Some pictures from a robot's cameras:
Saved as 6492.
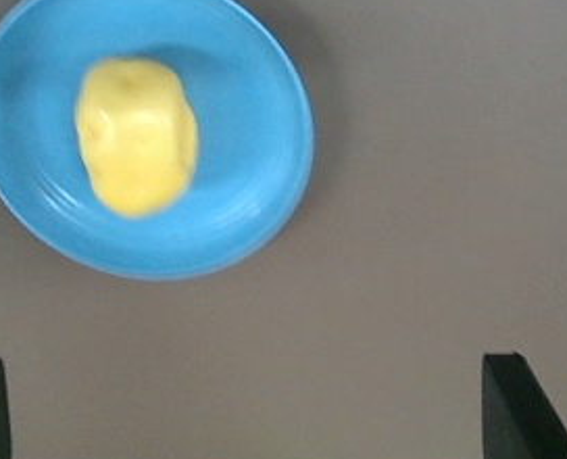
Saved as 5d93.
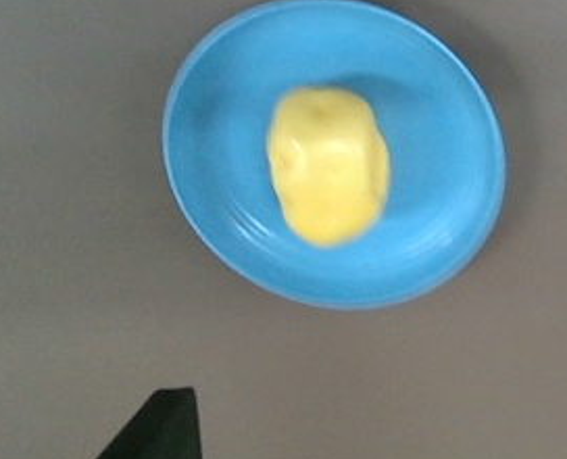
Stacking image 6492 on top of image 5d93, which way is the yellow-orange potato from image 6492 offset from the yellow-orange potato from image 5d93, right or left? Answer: left
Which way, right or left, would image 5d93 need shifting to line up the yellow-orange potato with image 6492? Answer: left
